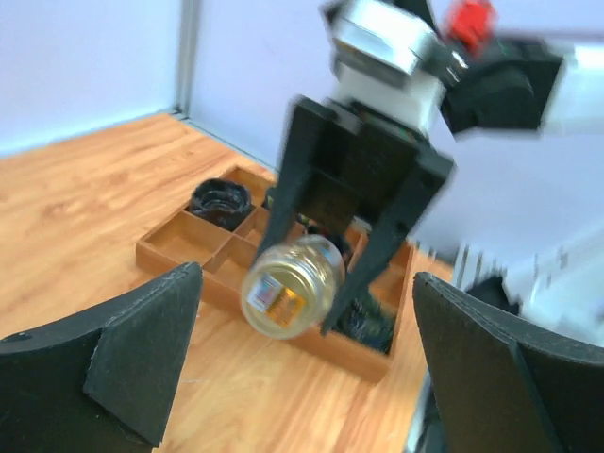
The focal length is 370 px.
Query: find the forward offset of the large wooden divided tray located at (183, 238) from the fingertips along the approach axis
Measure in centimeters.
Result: Something like 25 centimeters.
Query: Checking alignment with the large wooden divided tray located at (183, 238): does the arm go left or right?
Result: Should be left.
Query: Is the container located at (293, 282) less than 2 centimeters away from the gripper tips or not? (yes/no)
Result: no
